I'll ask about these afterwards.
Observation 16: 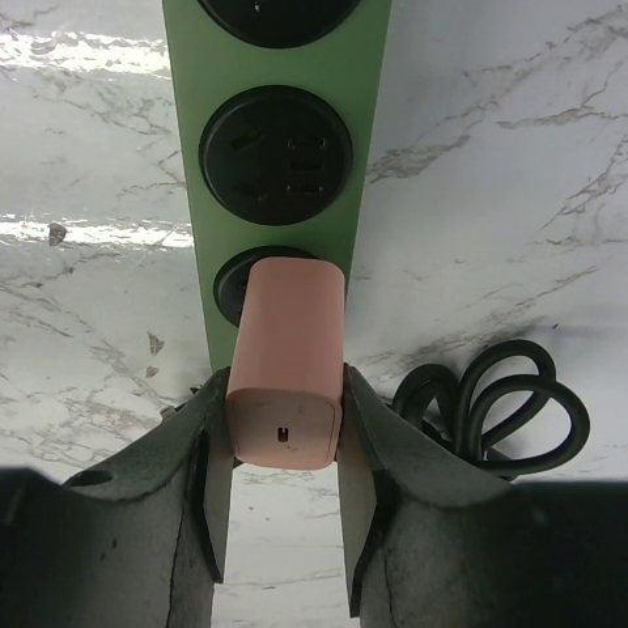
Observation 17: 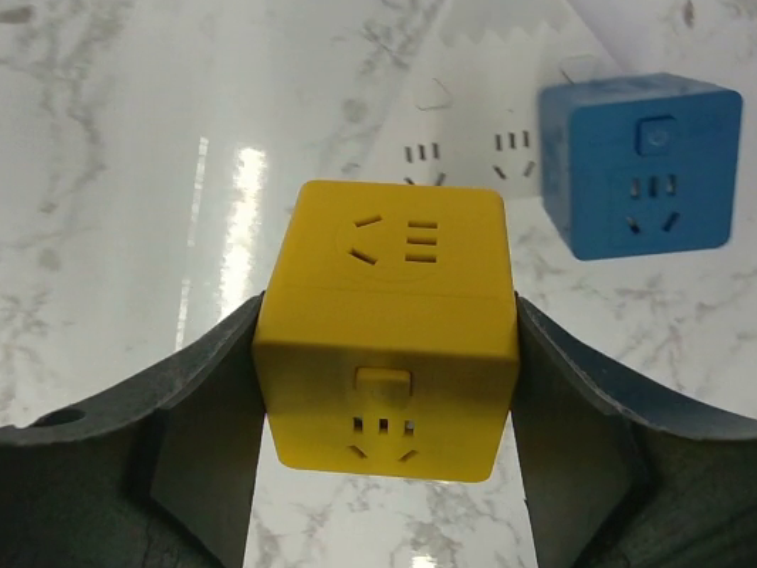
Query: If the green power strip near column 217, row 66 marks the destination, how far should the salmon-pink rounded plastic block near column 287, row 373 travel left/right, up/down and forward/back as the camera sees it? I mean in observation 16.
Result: left: 1.4 cm, up: 6.5 cm and back: 1.0 cm
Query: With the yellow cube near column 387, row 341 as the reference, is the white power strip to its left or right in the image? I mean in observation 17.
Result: right
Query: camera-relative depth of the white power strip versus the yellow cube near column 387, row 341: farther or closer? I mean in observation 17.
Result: farther
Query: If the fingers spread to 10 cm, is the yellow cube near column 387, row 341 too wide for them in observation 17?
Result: no
